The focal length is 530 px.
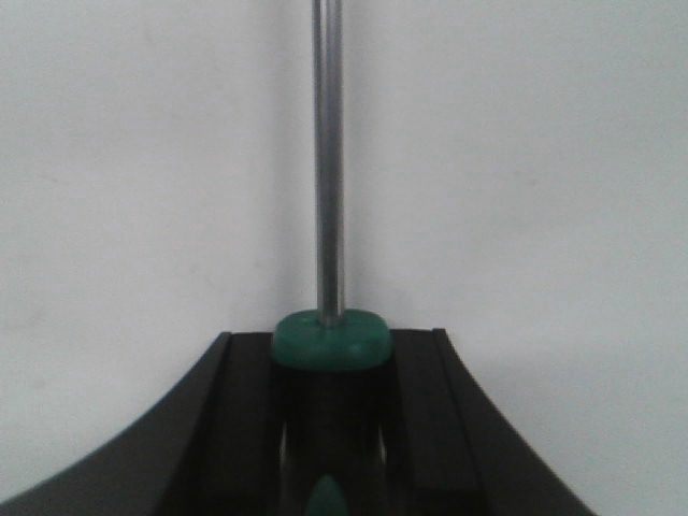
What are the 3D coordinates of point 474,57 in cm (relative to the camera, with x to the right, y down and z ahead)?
(3.1, -3.9, 11.9)

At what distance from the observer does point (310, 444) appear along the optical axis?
0.100 m

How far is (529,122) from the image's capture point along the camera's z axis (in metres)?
0.123

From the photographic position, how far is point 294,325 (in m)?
0.110

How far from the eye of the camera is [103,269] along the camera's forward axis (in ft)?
0.409

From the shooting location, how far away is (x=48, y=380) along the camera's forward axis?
0.128 meters

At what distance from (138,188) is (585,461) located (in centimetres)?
13.0

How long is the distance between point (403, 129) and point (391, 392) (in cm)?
6.0

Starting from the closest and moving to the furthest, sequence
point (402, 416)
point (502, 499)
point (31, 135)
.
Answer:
point (502, 499) < point (402, 416) < point (31, 135)

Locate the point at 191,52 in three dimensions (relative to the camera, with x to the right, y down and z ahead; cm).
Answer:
(-3.0, -3.9, 11.6)

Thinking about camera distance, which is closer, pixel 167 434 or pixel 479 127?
pixel 167 434

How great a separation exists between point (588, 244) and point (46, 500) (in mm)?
119

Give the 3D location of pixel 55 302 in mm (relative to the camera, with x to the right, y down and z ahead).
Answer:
(-65, 16, 126)

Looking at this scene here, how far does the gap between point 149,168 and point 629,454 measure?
0.140 metres

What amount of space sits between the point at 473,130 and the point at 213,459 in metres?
0.088

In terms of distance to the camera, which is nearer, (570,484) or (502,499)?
(502,499)

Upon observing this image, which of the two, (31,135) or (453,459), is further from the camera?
(31,135)

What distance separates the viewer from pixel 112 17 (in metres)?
0.115

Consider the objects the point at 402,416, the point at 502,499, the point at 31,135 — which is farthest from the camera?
the point at 31,135

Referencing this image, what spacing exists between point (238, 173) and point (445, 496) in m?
0.081

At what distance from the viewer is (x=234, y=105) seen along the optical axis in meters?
0.119

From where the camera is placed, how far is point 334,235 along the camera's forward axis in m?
0.104

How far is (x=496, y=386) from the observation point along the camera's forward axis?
0.446 feet
